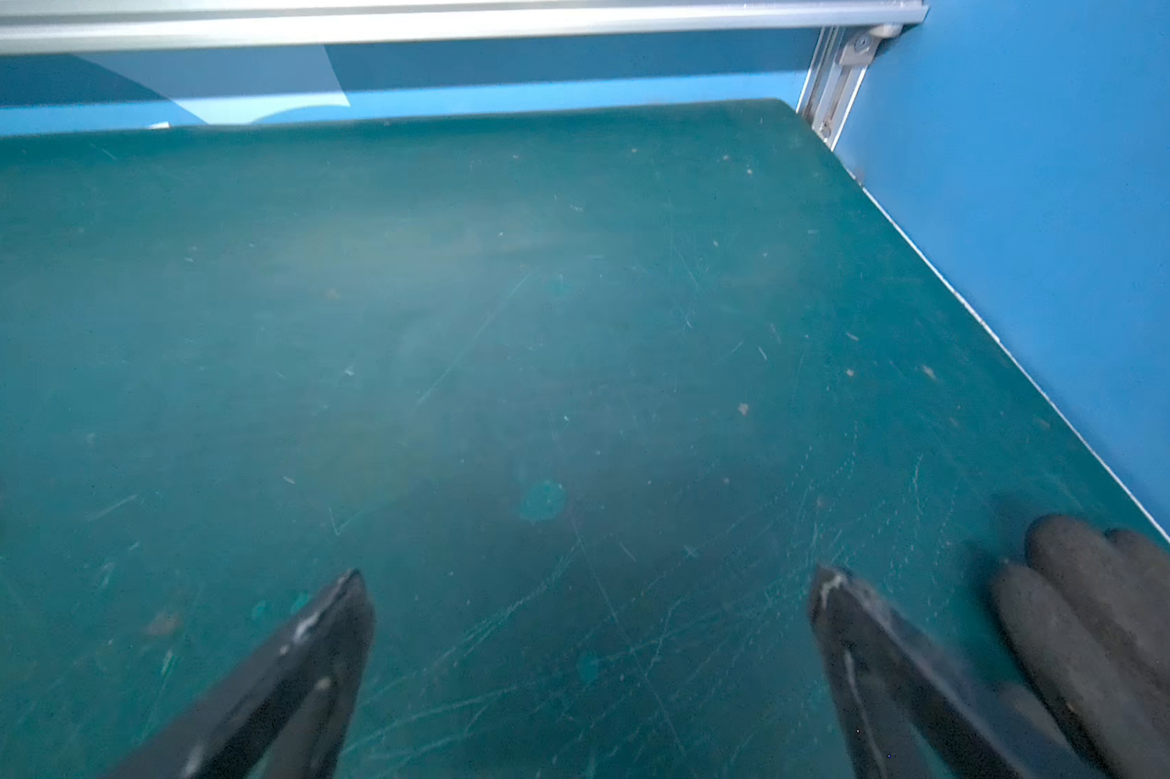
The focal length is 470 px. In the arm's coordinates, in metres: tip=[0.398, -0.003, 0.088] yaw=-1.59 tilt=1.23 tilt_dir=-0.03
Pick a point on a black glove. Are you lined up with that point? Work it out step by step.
Black glove: at (1134, 631)
Going straight down, the gripper lands at: (591, 700)
Gap right in the picture ≈ 0.165 m
Gap up in the picture ≈ 0.014 m
Picture right, in the arm's axes = (cos(yaw), sin(yaw)) = (cos(-1.59), sin(-1.59)) = (-0.019, -1.000)
Picture up, in the arm's axes = (-sin(yaw), cos(yaw)) = (1.000, -0.019)
Move = gap right * picture right + gap up * picture up = 0.165 * (-0.019, -1.000) + 0.014 * (1.000, -0.019) = (0.011, -0.165) m
New position = tip + move = (0.398, -0.003) + (0.011, -0.165) = (0.409, -0.168) m
Length of the move = sqrt(0.011^2 + (-0.165)^2) = 0.165 m
Lined up (within 0.02 m)? 0.165 >= 0.02, so no
